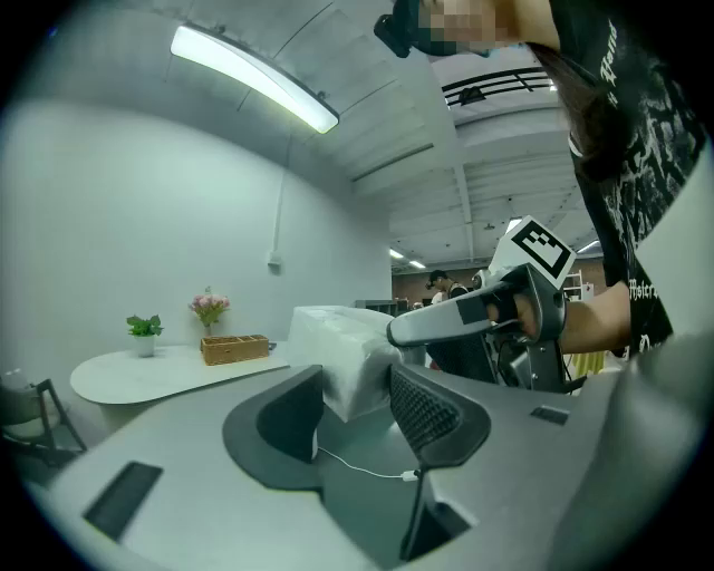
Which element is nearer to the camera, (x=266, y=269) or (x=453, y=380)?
(x=453, y=380)

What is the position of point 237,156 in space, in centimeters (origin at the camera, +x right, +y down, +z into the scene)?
(-97.1, -104.6, 100.2)

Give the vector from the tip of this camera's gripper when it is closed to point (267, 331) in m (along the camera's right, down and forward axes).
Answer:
(-0.668, 0.295, 1.029)

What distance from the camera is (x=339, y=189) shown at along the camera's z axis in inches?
79.57

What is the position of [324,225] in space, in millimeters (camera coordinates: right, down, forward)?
(-348, -635, 1737)

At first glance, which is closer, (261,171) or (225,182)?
(225,182)

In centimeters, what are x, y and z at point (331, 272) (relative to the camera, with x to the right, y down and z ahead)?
(-26.0, -12.9, 175.9)

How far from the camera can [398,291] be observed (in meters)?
4.45

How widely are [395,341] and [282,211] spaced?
1.57m

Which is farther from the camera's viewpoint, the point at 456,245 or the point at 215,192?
the point at 456,245

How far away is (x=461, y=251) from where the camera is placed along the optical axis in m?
4.13

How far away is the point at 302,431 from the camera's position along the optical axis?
70mm

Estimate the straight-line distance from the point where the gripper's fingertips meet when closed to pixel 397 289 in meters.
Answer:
4.51

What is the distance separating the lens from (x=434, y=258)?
4.48m

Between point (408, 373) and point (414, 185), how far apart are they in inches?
108.36

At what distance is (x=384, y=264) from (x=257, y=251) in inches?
78.22

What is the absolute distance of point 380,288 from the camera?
2.54m

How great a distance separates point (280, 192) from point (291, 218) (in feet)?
0.86

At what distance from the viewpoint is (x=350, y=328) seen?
0.11 metres

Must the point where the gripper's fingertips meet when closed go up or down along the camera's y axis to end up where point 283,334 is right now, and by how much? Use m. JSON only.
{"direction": "down", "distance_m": 0.336}

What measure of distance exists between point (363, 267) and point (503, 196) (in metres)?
2.73

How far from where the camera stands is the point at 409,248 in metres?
4.10

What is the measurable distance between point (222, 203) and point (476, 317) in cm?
146.1

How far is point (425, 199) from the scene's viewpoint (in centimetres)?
246.5

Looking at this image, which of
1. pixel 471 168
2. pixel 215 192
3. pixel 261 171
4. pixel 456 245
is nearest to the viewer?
pixel 215 192

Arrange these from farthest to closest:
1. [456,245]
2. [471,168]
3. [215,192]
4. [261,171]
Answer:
1. [456,245]
2. [471,168]
3. [261,171]
4. [215,192]

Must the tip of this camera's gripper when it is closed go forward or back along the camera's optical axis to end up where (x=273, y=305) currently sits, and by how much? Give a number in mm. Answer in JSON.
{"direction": "forward", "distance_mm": 1105}
